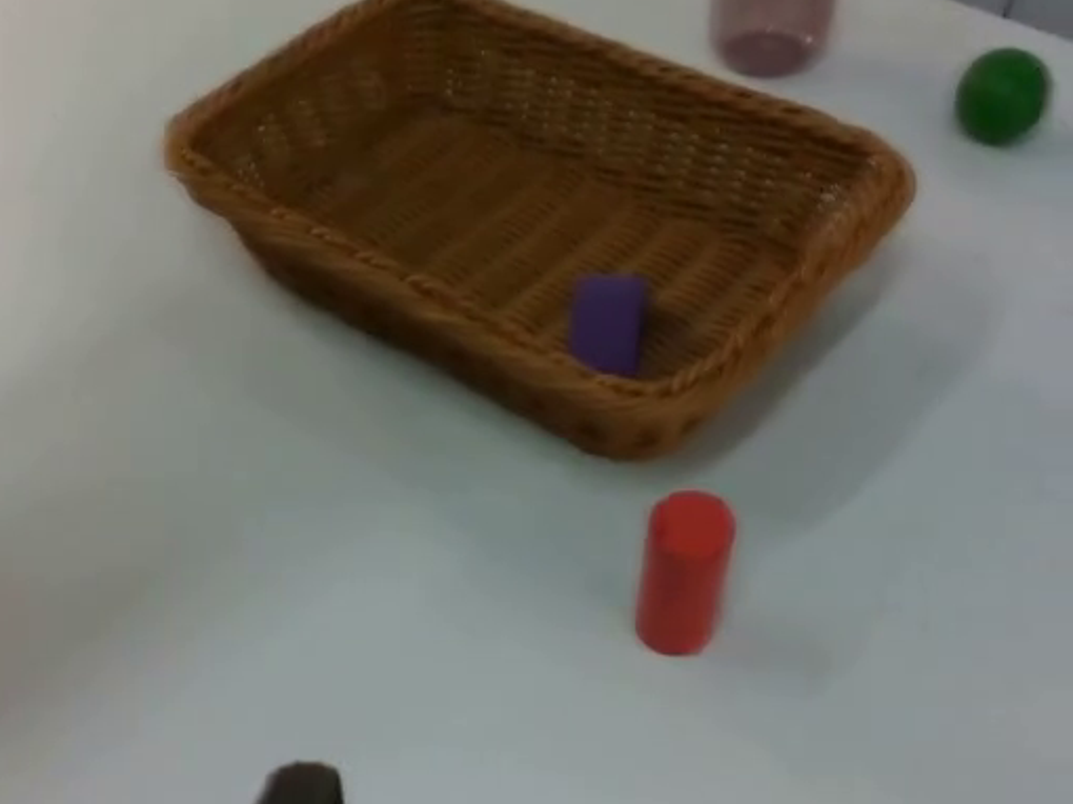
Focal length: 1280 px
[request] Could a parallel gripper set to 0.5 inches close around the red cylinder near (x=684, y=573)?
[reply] no
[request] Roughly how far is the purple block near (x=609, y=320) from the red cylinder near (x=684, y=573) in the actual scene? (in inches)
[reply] Straight line: 5.8 inches.
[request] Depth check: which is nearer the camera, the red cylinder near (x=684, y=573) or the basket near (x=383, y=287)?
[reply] The closer one is the red cylinder.
